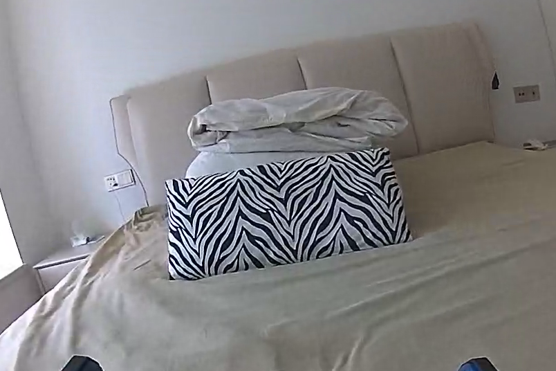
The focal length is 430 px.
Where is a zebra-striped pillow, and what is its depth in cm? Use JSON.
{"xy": [281, 213], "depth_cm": 101.7}
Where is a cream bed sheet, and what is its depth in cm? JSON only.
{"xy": [227, 366], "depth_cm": 58.9}
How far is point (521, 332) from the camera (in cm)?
47.9
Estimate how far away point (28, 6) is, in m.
1.998
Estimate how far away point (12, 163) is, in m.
2.024
